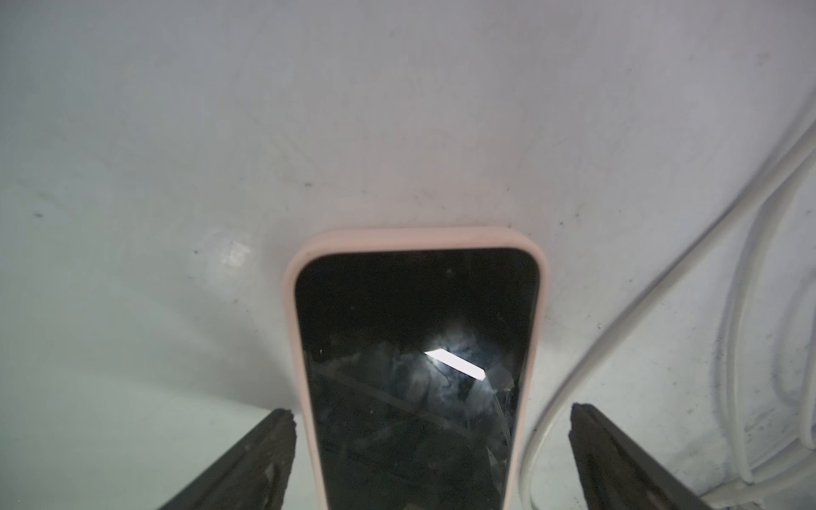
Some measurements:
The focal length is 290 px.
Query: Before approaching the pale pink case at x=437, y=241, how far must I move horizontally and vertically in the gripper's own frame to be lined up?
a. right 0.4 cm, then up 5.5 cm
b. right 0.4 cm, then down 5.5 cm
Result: a
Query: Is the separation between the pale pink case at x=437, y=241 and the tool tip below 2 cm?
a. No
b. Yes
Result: a
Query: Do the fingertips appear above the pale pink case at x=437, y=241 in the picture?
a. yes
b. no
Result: b
